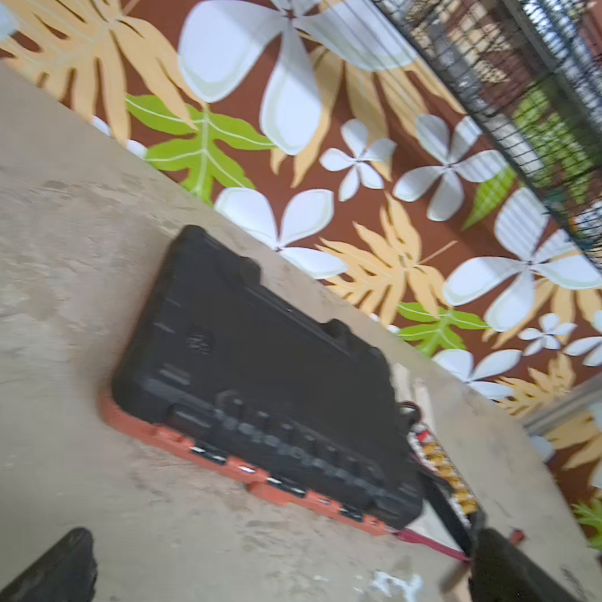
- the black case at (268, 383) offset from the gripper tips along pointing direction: 6.8 in
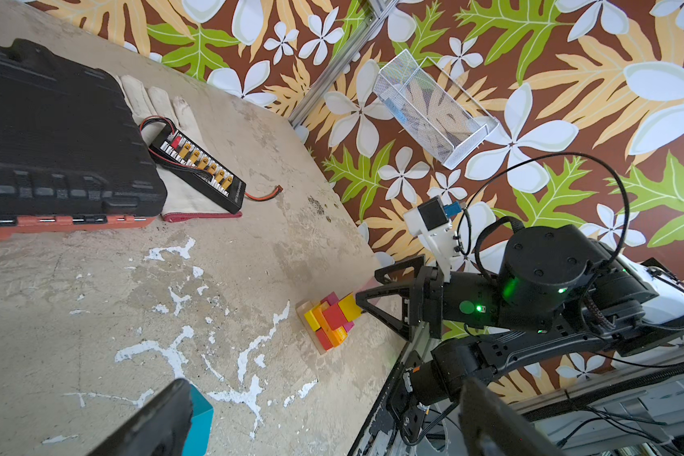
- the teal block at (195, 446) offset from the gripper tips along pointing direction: 2.9 in
